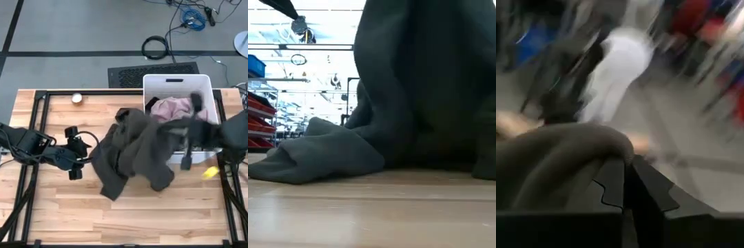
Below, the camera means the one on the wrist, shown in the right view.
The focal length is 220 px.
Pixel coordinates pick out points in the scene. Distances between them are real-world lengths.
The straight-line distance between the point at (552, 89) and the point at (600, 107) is 70.6 in.
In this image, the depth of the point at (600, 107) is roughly 85.2 in.
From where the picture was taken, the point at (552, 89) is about 14.8 in away.
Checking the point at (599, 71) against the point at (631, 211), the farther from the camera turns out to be the point at (599, 71).
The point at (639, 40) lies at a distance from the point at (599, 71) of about 16.0 in.
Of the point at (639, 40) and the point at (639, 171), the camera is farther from the point at (639, 40).
